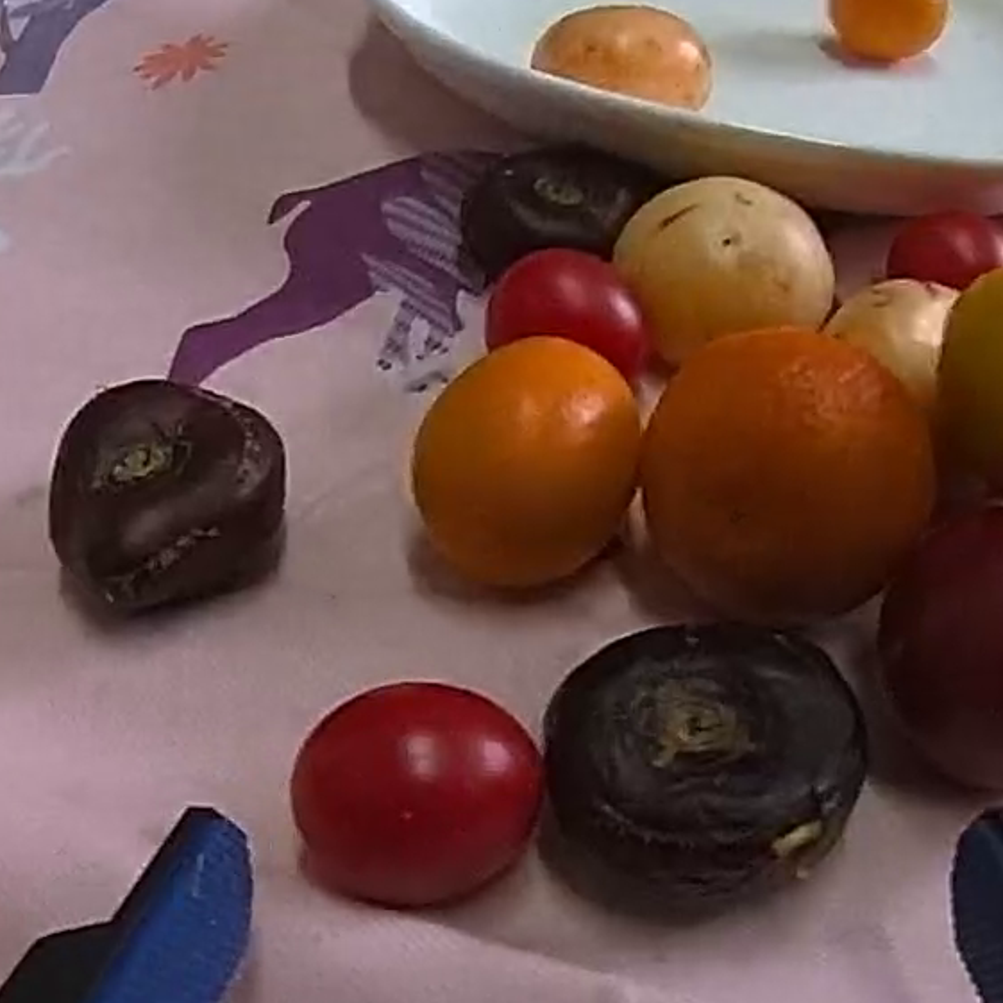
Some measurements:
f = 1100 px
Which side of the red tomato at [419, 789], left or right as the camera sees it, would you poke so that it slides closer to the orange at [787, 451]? Left.
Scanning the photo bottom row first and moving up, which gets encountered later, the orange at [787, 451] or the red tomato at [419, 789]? The orange.
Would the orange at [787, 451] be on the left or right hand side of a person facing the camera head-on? Left.
